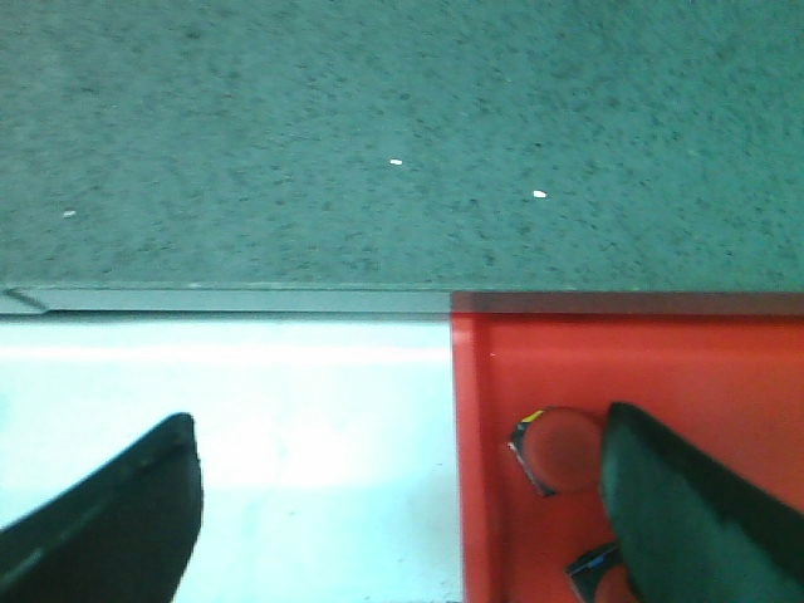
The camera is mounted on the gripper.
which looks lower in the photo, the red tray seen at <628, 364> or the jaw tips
the jaw tips

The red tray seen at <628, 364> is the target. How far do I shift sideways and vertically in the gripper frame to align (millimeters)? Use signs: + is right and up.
[130, -100]

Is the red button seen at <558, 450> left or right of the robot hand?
right

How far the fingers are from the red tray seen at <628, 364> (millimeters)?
281

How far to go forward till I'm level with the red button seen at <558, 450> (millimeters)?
139

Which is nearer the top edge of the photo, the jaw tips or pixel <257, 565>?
the jaw tips

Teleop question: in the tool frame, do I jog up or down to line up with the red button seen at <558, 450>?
down

